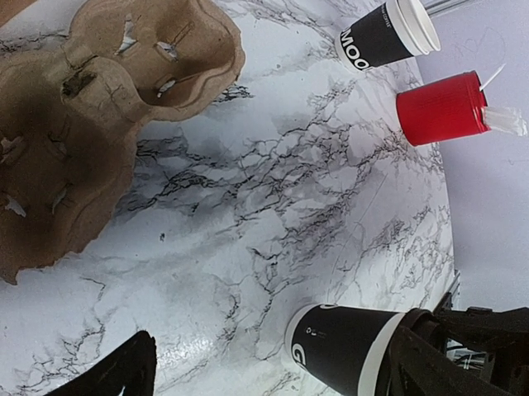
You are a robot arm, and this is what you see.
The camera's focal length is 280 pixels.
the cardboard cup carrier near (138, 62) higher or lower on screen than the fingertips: Higher.
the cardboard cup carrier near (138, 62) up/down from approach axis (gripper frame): Up 11.0 centimetres.
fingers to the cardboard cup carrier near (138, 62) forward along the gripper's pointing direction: 13.5 centimetres.
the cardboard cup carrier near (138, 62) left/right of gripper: Left.
